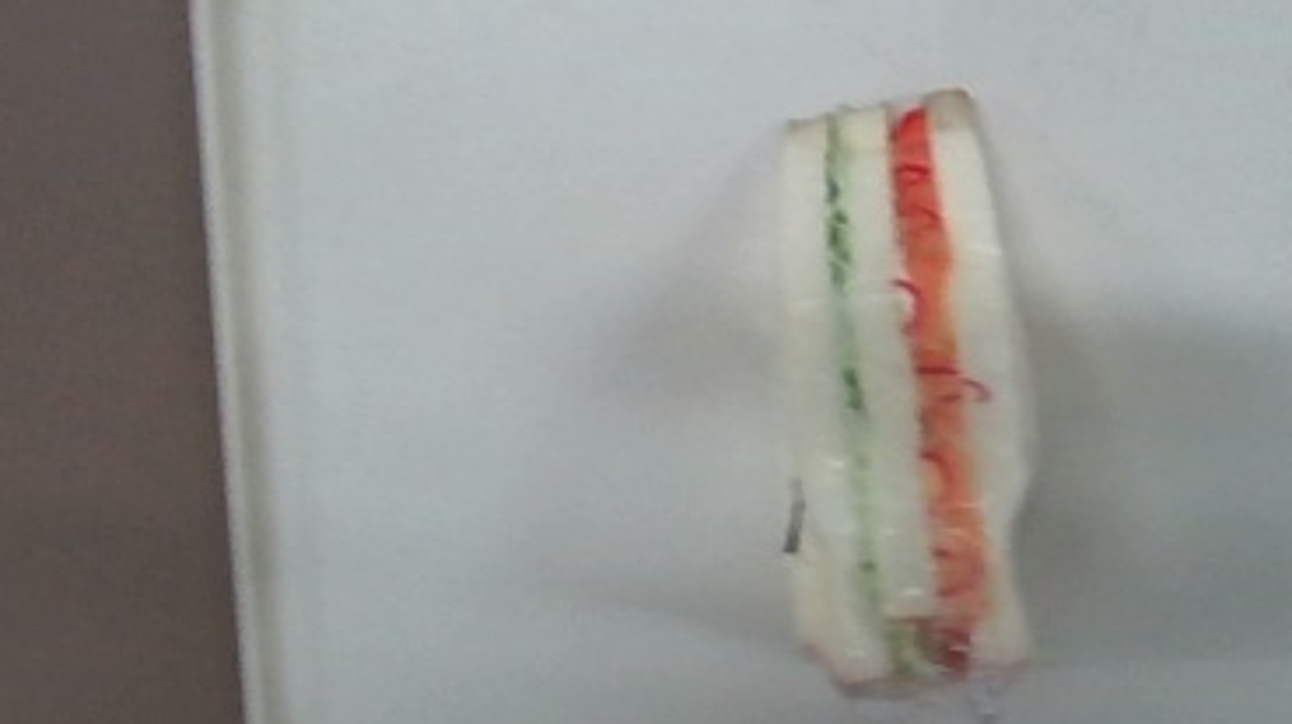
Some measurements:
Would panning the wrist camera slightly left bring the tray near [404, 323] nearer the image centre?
yes
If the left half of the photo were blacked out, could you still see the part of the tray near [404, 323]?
no
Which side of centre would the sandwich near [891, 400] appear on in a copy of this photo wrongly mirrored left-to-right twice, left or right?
right
